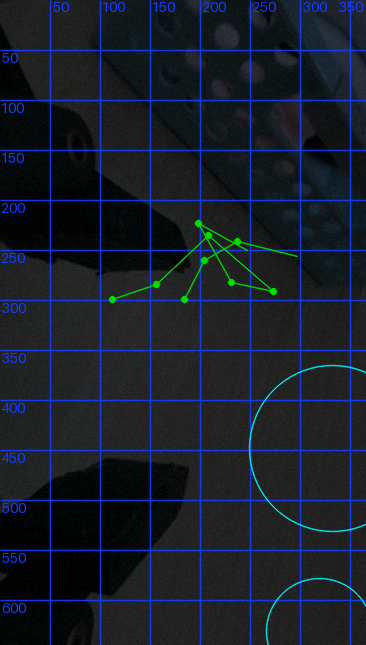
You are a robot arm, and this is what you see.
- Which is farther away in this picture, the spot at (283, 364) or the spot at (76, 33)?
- the spot at (283, 364)
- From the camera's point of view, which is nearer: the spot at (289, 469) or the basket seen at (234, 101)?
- the basket seen at (234, 101)
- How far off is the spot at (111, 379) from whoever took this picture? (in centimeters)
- about 17.7 cm
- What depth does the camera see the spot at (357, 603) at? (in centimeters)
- about 29.9 cm
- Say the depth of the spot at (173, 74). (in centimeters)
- about 18.0 cm
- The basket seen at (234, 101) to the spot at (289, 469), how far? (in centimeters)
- about 19.4 cm
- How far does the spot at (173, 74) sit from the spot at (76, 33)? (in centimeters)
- about 4.1 cm
